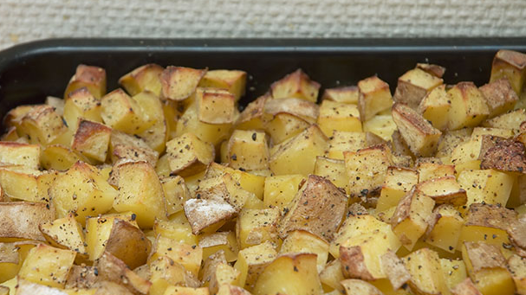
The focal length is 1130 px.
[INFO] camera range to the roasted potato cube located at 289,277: 469mm
